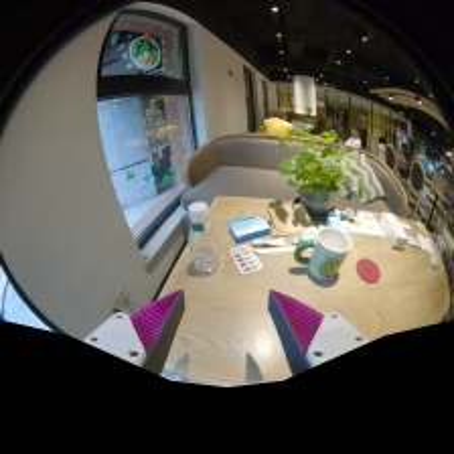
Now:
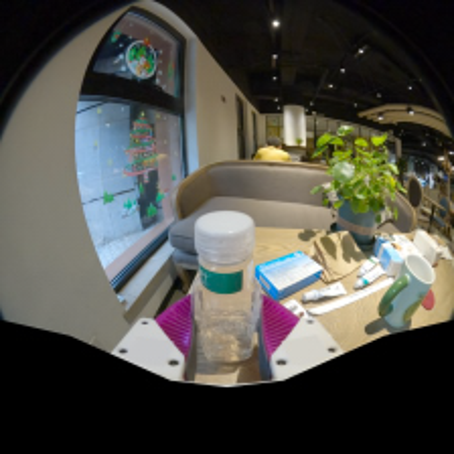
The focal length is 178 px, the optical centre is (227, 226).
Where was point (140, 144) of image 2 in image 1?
[154, 127]
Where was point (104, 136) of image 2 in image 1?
[122, 127]
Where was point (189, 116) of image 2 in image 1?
[196, 95]
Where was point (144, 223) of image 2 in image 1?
[159, 189]
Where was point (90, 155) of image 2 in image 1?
[112, 144]
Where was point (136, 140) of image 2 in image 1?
[150, 124]
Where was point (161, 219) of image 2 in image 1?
[174, 187]
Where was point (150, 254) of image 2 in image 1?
[166, 216]
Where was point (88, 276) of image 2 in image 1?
[119, 237]
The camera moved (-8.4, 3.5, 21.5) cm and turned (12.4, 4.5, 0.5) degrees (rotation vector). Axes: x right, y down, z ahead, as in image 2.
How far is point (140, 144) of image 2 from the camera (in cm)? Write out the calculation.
Match in image 1: (154, 127)
Lens distortion: too large to triangulate
Depth ≈ 93.2 cm
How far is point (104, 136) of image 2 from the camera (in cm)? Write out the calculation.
Match in image 1: (122, 127)
Lens distortion: too large to triangulate
Depth ≈ 62.1 cm
